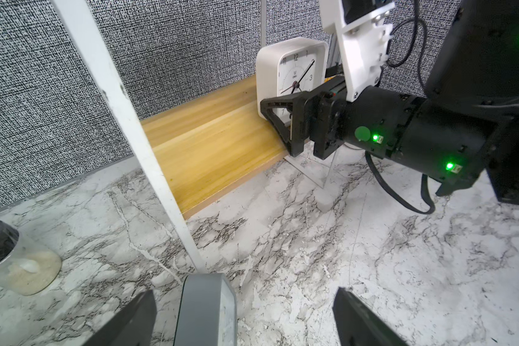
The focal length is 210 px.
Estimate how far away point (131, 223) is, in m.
0.391
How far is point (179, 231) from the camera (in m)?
0.215
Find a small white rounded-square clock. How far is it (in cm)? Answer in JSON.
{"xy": [290, 66], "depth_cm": 24.3}
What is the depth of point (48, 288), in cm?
32.5
